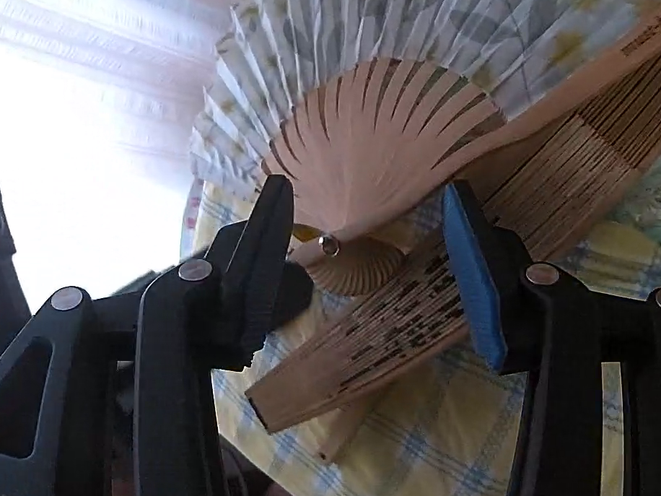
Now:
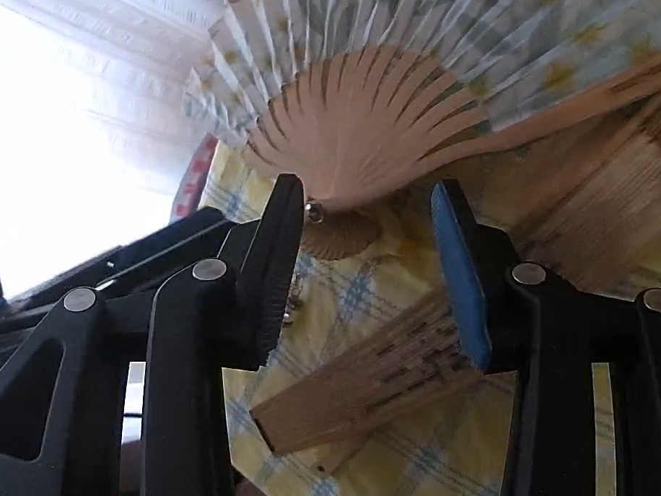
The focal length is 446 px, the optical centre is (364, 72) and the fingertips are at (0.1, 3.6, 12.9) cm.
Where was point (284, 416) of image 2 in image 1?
[272, 393]
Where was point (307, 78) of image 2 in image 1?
[304, 109]
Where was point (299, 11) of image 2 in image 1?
[286, 43]
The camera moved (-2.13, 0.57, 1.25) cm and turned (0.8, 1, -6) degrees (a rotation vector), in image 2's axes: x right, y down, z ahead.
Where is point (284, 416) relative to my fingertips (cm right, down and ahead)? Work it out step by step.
In image 1: (272, 393)
Lens distortion: too large to triangulate
Estimated depth ~ 12.8 cm
Right of the camera ~ -3.0 cm
Down from the camera ~ 12.8 cm
From the fingertips = (right, down, depth) - fingertips = (-3.0, 12.8, 12.8) - (0.1, 3.6, 12.9) = (-3.1, 9.2, -0.1) cm
Between the fingers? no
